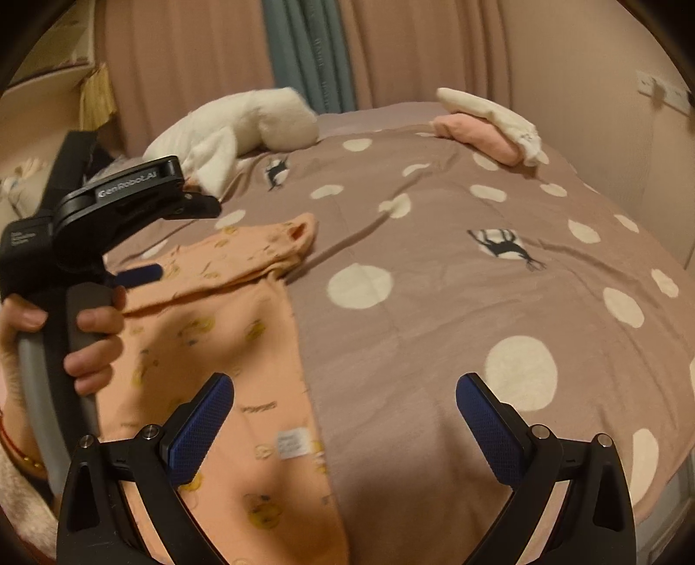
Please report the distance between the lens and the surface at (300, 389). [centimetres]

18.2 centimetres

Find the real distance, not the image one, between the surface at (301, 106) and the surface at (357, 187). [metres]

0.257 metres

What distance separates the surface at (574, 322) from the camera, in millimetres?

180 millimetres

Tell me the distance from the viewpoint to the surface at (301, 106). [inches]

18.7 inches

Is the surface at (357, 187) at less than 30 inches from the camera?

Yes

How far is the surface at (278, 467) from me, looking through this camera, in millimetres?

140 millimetres

